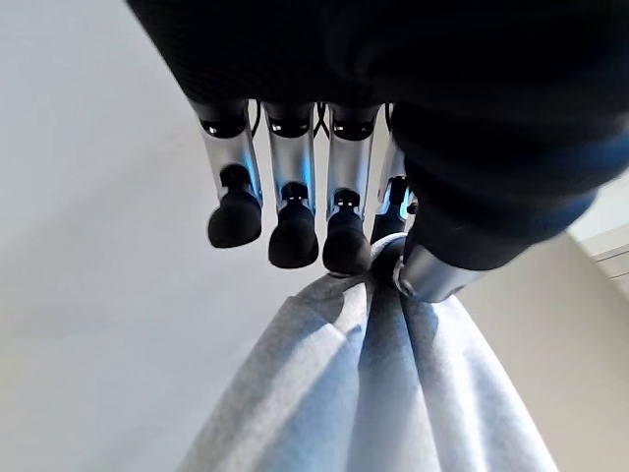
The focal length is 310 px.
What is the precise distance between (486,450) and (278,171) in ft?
0.418

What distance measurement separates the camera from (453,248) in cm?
7.7

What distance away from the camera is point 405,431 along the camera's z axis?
0.285 ft

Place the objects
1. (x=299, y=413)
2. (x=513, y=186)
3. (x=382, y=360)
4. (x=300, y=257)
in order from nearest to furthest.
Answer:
(x=513, y=186) < (x=299, y=413) < (x=382, y=360) < (x=300, y=257)

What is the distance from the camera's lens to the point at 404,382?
0.096 m

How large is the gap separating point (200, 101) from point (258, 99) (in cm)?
1.5

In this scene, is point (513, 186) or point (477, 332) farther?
point (477, 332)

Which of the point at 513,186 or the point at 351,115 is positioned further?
the point at 351,115

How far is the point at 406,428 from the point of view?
8.7 cm

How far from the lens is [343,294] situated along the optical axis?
11.2 centimetres

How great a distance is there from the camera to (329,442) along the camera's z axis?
81 millimetres

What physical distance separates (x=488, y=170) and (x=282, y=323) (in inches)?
2.86

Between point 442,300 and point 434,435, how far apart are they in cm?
4.2

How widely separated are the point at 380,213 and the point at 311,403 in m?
0.092

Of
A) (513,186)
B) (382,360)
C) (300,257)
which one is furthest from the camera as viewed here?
(300,257)

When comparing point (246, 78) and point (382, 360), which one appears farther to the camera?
point (382, 360)

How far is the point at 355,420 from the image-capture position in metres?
0.092

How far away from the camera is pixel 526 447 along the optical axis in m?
0.087

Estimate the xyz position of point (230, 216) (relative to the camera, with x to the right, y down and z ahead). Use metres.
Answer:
(-0.034, -0.014, 0.114)

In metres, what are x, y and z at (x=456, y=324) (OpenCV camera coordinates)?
(0.050, 0.026, 0.113)

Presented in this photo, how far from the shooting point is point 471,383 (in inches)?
3.89

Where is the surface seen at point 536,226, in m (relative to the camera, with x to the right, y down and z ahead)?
(0.046, -0.006, 0.066)
